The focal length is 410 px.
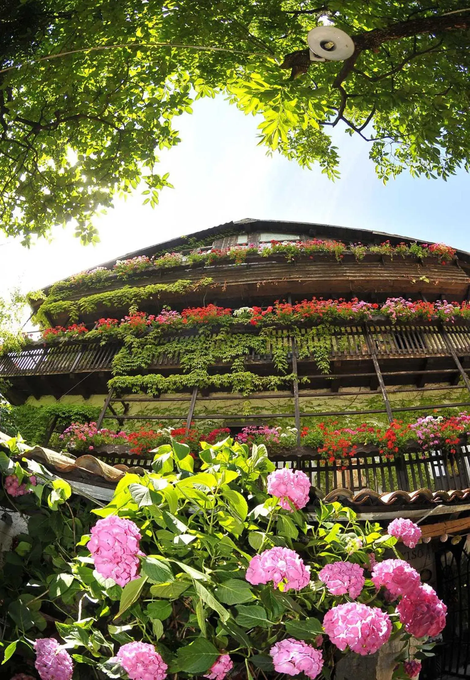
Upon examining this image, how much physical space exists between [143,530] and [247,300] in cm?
1278

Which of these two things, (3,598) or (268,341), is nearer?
(3,598)

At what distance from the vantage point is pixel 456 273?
47.7 ft

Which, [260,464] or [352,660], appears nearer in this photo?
[260,464]

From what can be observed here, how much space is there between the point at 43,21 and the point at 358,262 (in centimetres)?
1182

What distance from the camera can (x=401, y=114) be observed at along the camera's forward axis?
6.18 metres

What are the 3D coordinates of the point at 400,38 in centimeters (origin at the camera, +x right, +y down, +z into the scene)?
(198, -362, 494)

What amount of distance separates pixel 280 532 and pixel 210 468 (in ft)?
1.73

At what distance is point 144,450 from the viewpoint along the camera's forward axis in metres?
9.51

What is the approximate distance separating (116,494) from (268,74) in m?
4.66

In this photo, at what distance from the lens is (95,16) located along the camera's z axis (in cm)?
514

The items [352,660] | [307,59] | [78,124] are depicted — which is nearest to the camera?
[352,660]

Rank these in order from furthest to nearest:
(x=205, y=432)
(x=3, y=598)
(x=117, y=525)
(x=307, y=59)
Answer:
1. (x=205, y=432)
2. (x=307, y=59)
3. (x=3, y=598)
4. (x=117, y=525)

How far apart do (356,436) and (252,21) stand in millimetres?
7727

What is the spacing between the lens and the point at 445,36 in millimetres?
4934

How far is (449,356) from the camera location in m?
11.0

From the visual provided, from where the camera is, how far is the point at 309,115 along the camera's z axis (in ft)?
15.4

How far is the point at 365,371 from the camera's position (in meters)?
11.7

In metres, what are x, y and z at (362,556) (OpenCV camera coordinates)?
(0.75, 1.27, 2.42)

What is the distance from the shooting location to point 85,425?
1096cm

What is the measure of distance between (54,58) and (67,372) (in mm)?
9459

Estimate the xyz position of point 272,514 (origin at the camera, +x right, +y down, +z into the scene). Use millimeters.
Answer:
(207, 970, 2289)
